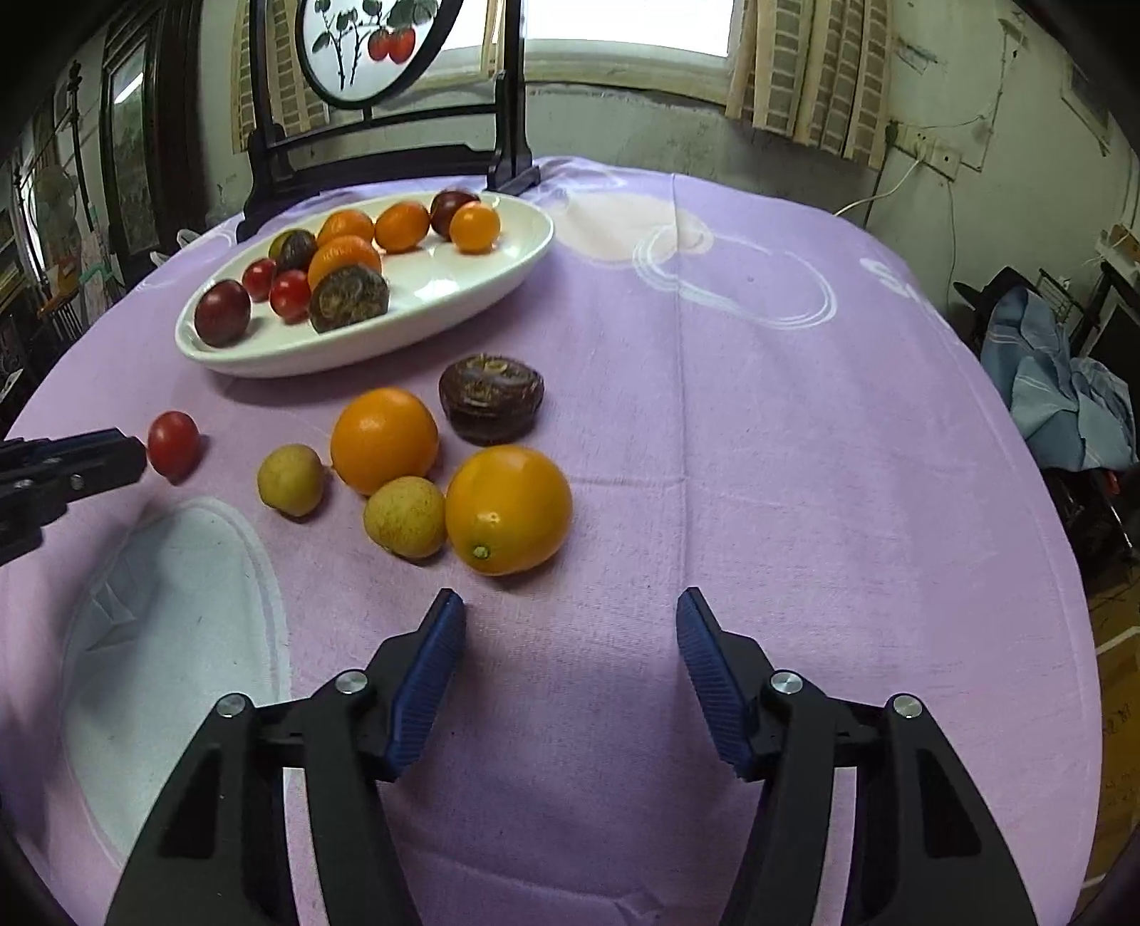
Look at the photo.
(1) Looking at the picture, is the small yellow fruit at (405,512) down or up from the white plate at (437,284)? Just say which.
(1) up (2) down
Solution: 2
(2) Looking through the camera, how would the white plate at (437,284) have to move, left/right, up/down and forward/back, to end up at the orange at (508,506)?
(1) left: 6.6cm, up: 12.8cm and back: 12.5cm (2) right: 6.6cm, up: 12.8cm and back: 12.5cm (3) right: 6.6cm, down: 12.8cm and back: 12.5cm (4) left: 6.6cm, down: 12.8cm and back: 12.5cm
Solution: 3
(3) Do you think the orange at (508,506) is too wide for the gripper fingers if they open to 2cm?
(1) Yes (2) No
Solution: 1
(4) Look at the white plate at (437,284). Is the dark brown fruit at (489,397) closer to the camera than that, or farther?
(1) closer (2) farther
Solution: 1
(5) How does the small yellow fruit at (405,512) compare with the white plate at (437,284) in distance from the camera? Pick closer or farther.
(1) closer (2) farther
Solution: 1
